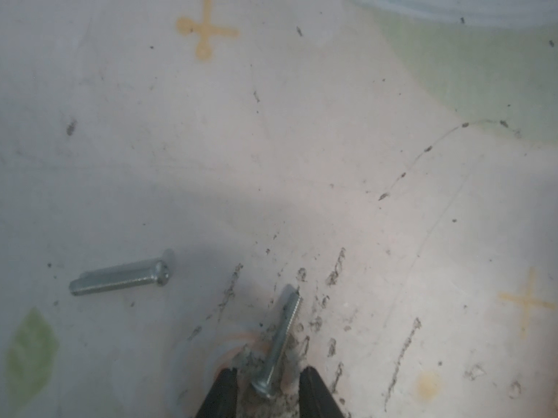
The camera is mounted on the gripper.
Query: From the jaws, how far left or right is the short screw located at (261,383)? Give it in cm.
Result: 0.2 centimetres left
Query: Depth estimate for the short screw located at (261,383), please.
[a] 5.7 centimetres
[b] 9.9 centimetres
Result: b
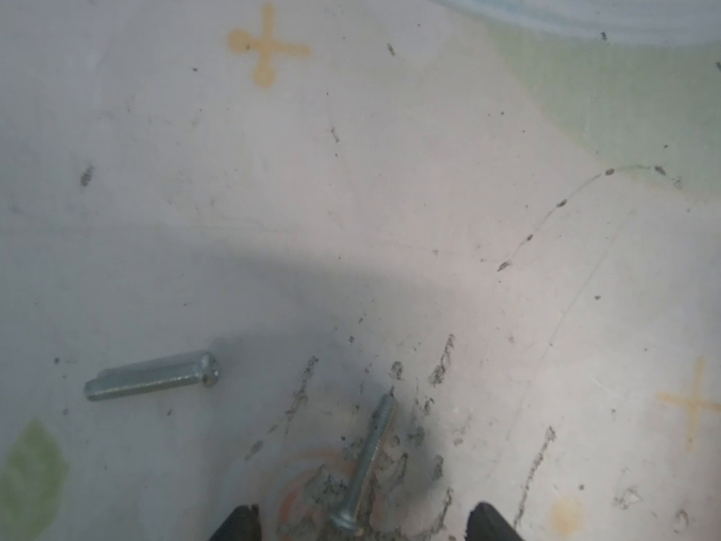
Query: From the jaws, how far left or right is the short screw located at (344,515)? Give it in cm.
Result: 0.5 centimetres left
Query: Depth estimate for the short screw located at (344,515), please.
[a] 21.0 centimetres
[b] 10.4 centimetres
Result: b
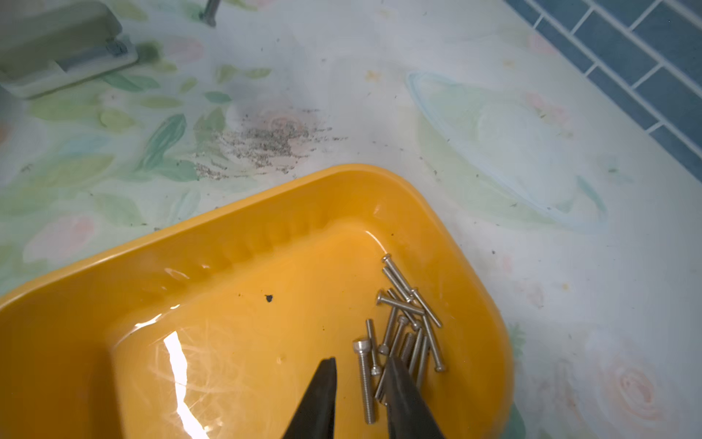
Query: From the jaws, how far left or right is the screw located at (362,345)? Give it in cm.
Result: 0.4 centimetres right
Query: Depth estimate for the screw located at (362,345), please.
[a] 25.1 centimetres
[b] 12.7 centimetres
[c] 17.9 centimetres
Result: c
